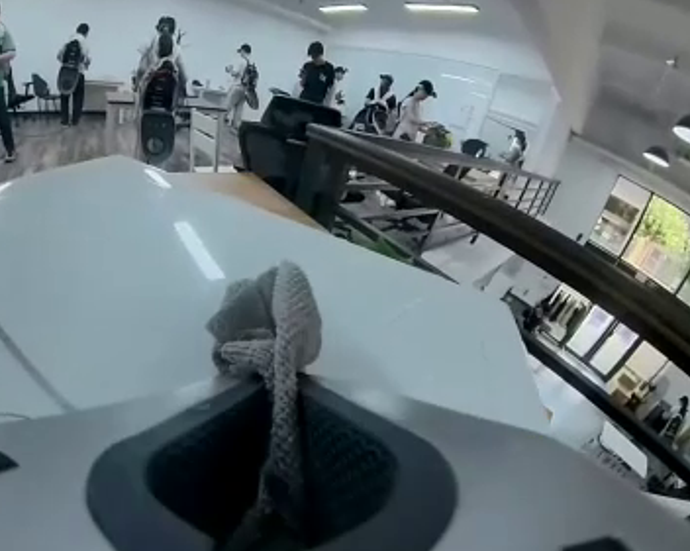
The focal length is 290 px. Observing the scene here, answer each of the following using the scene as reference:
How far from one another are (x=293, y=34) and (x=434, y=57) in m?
2.87

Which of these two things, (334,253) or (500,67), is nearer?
(334,253)

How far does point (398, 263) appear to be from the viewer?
269 millimetres

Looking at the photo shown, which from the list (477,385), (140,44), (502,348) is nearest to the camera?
(477,385)

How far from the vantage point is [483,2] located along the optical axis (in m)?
3.39

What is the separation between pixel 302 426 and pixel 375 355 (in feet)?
0.29

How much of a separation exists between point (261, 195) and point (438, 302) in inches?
34.34

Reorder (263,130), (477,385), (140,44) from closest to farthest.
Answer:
(477,385), (263,130), (140,44)

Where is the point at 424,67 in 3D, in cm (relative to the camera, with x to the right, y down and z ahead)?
(157.4, -366.0, 462.2)

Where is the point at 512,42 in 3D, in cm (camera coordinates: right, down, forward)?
(283.2, -350.9, 367.4)

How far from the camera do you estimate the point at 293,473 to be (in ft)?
0.29

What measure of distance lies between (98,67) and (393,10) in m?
5.51

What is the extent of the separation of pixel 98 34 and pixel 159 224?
6033 millimetres

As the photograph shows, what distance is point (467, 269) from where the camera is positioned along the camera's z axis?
2.83 m

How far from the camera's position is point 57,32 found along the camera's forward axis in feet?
7.87

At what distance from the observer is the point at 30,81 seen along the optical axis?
2.55 m

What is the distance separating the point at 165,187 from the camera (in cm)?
25.9

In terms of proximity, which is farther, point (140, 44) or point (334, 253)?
point (140, 44)

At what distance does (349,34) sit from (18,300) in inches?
272.24

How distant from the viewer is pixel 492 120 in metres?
4.40

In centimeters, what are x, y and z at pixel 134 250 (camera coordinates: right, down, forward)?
(-14.5, -1.4, 17.4)

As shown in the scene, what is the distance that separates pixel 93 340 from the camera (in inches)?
4.47

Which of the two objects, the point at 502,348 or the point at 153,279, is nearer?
the point at 153,279
